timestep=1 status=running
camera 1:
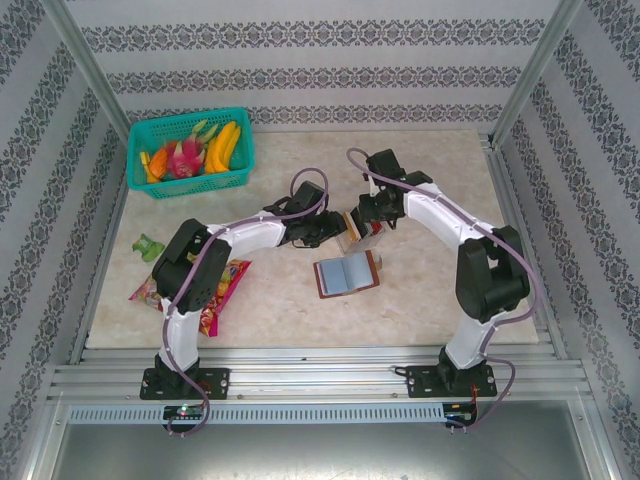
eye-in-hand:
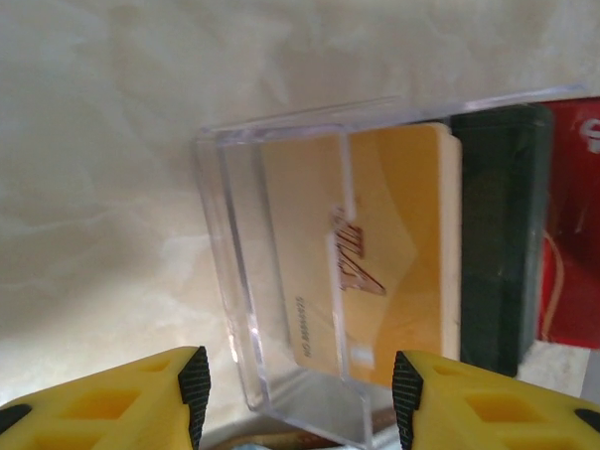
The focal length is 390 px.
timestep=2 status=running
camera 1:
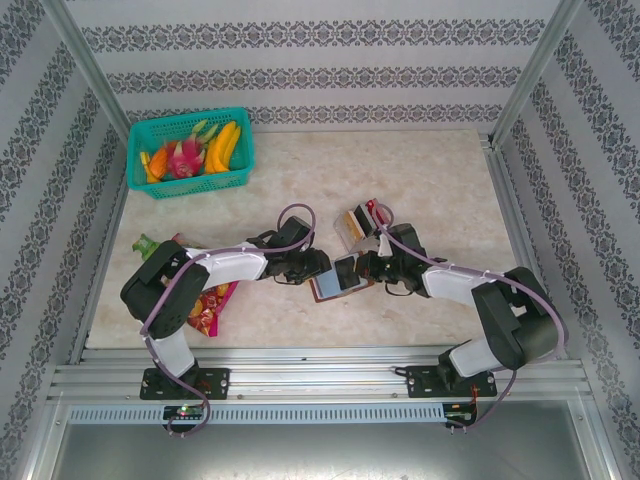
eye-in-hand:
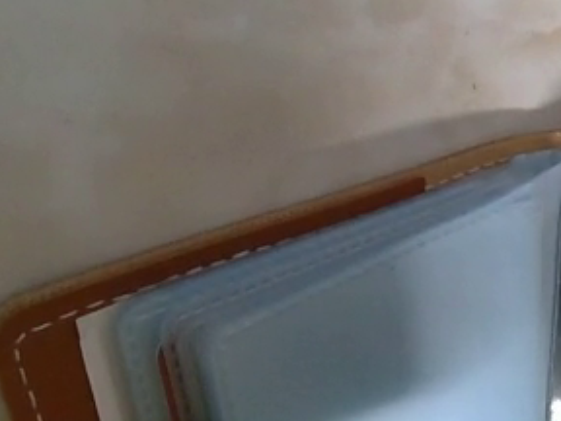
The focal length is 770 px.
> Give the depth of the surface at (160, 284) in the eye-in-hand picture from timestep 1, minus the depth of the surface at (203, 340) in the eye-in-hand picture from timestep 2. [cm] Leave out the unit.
3.3
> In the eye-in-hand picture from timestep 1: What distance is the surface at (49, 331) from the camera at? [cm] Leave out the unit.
10.2
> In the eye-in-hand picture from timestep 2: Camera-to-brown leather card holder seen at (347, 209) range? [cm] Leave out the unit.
10.4
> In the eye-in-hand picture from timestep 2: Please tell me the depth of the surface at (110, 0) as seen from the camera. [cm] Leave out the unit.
8.3
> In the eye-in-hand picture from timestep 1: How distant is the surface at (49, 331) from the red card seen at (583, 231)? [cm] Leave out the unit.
16.8
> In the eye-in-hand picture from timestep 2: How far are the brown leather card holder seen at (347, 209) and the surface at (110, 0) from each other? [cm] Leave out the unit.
4.0
